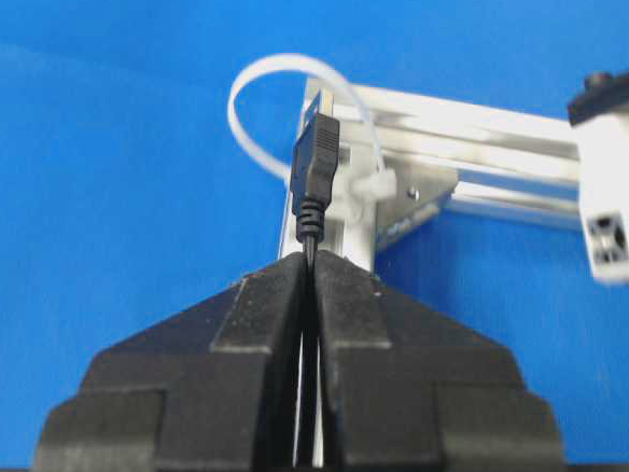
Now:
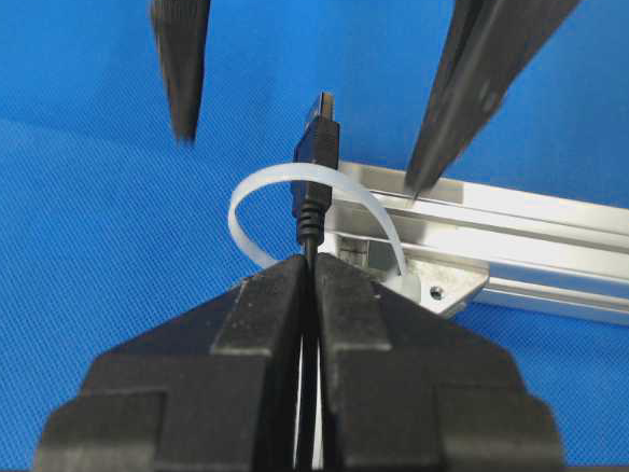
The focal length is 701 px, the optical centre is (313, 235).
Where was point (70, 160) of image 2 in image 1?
[81, 84]
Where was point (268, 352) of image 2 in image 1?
on the gripper
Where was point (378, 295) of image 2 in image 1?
on the gripper
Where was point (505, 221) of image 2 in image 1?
[475, 133]
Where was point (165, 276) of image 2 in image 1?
[168, 185]
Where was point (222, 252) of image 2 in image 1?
[220, 165]
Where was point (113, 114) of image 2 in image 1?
[119, 45]
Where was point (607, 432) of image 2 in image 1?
[565, 322]
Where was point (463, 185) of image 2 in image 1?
[437, 102]
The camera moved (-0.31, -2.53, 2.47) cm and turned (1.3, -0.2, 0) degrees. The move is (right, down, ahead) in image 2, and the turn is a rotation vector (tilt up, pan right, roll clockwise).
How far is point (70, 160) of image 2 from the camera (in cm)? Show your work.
Match in image 1: (81, 84)
Lens distortion: small
With the camera's turn undone = (81, 84) rotated by (-1.3, 0.2, 0) degrees = (85, 101)
Shift in y = 101 - 160 = -59 px
Pixels from centre = 101 - 235 = -134 px
Depth = (focal length × move down - pixels from centre × move ahead) / shift = (701 × (-2.53) - (-134) × 2.47) / (-59) = (-1773.53 - (-330.98)) / (-59) = -1442.55 / (-59) = 24.4 cm
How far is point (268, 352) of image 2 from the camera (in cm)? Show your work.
Match in image 1: it moves with the camera, so can't triangulate
Depth by eye ≈ 9.7 cm
